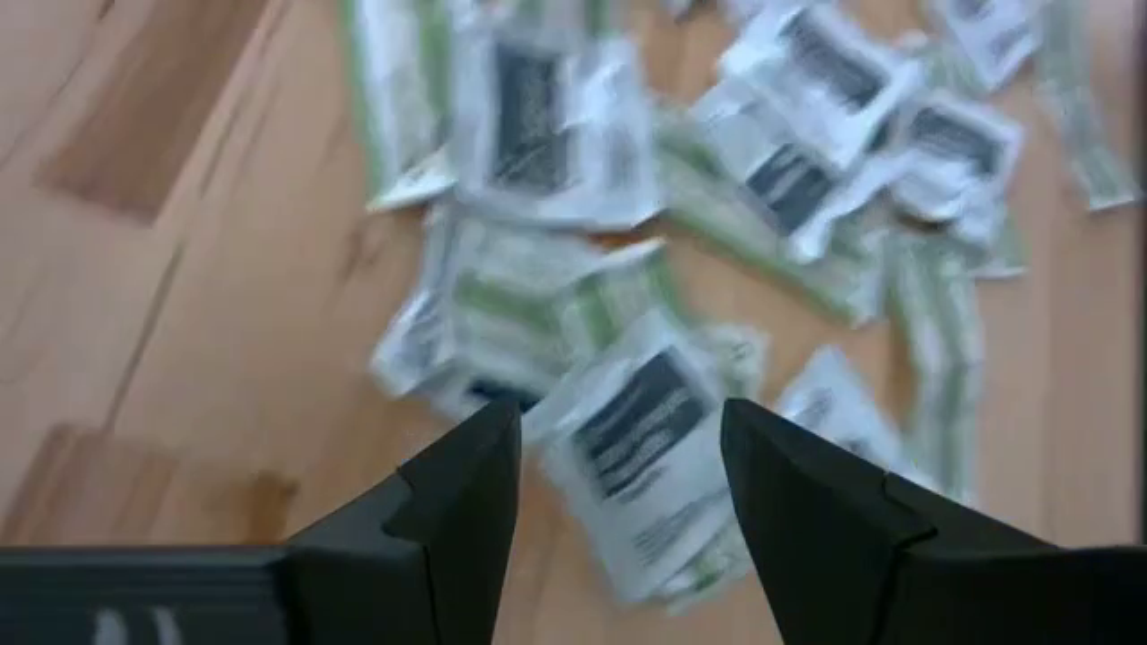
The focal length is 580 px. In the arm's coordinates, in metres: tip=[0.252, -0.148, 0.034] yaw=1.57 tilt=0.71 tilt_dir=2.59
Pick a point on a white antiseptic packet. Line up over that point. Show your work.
White antiseptic packet: pixel (628, 418)
Where the gripper would land: (577, 435)
Gap right in the image ≈ 0.012 m
Gap up in the image ≈ 0.004 m
Image right, in the arm's axes = (cos(yaw), sin(yaw)) = (cos(1.57), sin(1.57)) = (0.001, 1.000)
Image up, in the arm's axes = (-sin(yaw), cos(yaw)) = (-1.000, 0.001)
Move = gap right · image right + gap up · image up = 0.012 · (0.001, 1.000) + 0.004 · (-1.000, 0.001) = (-0.004, 0.012) m
Target = tip + move = (0.252, -0.148) + (-0.004, 0.012) = (0.248, -0.136) m
Distance to move = √((-0.004)² + 0.012²) = 0.013 m
Already lined up (within 0.02 m)? 0.013 < 0.02, so yes
